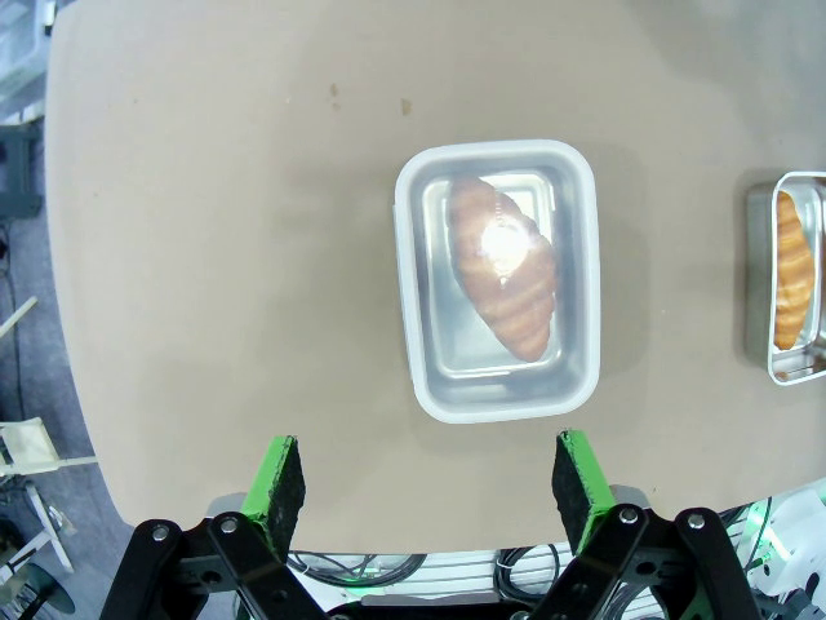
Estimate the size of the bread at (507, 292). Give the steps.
Real span ≈ 12.5 cm
Edges: (495, 190), (515, 355)
Span in pixels = √((515 − 495)² + (355 − 190)²) = 166 px
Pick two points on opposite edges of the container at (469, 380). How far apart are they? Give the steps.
Real span ≈ 13.8 cm
Edges: (400, 288), (597, 274)
Span in pixels = √((597 − 400)² + (288 − 274)²) = 197 px
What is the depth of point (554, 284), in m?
0.330
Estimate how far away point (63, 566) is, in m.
1.610
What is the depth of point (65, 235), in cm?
37.5
